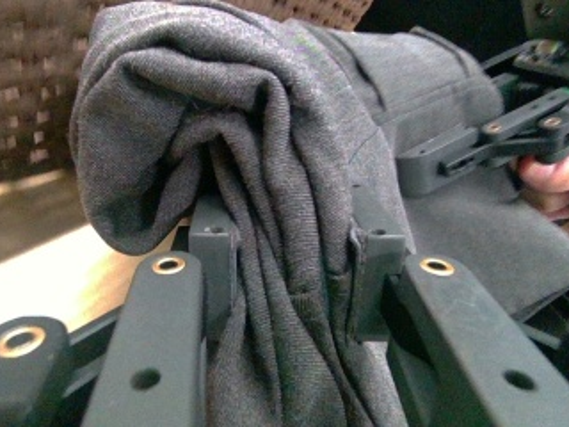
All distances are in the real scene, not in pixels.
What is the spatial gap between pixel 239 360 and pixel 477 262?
16.1 cm

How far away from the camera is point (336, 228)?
0.085m

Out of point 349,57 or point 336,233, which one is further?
point 349,57

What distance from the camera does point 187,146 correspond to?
89mm

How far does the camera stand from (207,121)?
8.5 cm

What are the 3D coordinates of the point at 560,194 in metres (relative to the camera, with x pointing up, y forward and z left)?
(0.010, 0.227, -0.154)

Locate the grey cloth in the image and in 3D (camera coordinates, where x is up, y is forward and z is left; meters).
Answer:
[271, 205], at (0.002, 0.089, 0.003)

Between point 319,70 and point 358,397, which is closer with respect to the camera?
point 358,397

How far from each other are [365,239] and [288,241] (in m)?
0.017

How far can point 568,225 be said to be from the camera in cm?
24.8

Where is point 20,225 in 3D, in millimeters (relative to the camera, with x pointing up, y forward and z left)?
(-5, 151, 109)

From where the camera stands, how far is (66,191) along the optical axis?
6.70 inches

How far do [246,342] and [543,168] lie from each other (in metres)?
0.193

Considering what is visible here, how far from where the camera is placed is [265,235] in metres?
0.092

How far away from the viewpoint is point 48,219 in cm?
15.9

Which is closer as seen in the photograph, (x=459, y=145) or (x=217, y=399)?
(x=217, y=399)

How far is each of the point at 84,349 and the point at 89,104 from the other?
52 millimetres

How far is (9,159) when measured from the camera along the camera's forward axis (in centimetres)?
15.3
